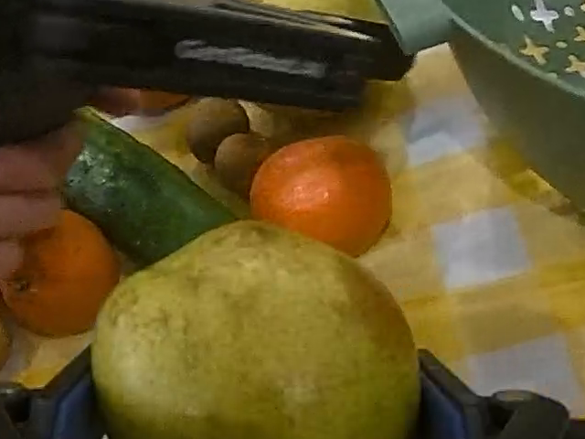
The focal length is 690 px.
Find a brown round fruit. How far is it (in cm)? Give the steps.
Pixel: (233, 177)
Edges: (225, 187), (254, 134)
Span in the image = √((254 - 225)² + (187 - 134)²) = 60 px
Real span ≈ 2.2 cm
Distance from the camera = focal length · real span / span in the image = 690 · 2.2 / 60 = 25.3 cm
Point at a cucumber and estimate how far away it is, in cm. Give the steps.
Pixel: (146, 206)
Edges: (104, 232), (164, 157)
Span in the image = √((164 - 104)² + (232 - 157)²) = 96 px
Real span ≈ 3.4 cm
Distance from the camera = focal length · real span / span in the image = 690 · 3.4 / 96 = 24.4 cm
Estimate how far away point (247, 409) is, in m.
0.097
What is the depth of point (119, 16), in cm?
15.1
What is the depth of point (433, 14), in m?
0.172
